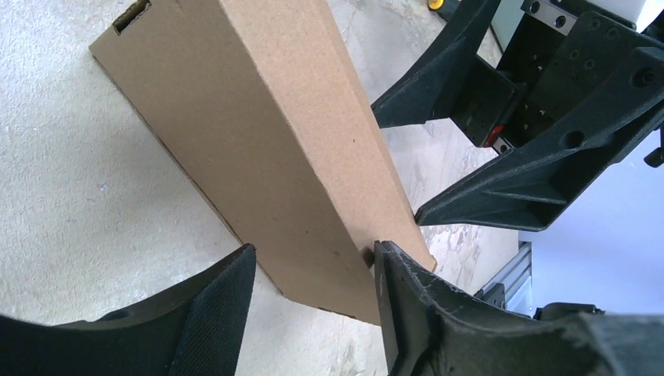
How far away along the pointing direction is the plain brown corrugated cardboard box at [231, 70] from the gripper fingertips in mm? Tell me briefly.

23 mm ahead.

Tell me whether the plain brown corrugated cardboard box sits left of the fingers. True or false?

true

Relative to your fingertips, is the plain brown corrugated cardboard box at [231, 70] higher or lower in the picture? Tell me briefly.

The plain brown corrugated cardboard box at [231, 70] is higher in the picture.

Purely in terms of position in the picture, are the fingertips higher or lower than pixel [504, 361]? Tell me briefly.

The fingertips are higher in the picture.

